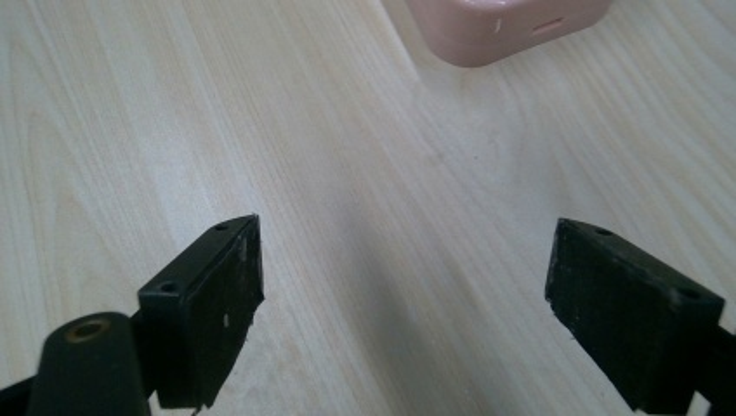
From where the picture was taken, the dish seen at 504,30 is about 14.2 cm away.
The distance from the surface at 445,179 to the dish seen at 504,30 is 6.0 cm.
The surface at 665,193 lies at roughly 14.5 cm from the camera.
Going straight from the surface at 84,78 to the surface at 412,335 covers 18.2 cm.
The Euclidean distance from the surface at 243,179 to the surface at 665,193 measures 16.7 cm.
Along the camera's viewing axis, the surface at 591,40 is 16.1 cm out.
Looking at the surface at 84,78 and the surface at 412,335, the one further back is the surface at 84,78.
